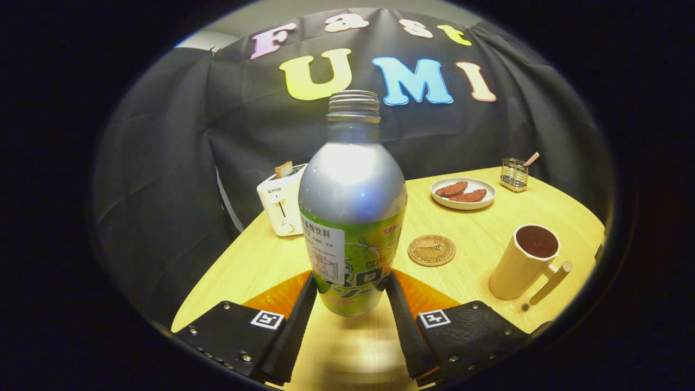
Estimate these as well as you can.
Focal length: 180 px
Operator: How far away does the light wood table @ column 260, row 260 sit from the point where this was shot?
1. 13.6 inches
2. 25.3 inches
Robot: 1
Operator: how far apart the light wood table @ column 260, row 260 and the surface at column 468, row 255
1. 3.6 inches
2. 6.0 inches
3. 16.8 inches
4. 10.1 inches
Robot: 3
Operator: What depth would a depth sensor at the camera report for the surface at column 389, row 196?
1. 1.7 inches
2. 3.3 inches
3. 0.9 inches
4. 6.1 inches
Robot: 2
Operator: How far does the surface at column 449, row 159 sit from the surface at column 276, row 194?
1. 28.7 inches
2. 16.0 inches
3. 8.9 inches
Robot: 1
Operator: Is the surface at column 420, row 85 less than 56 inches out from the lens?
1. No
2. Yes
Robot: 2
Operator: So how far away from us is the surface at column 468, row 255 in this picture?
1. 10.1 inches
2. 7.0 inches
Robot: 1
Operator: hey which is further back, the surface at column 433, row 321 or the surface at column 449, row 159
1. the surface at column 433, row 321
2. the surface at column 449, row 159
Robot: 2
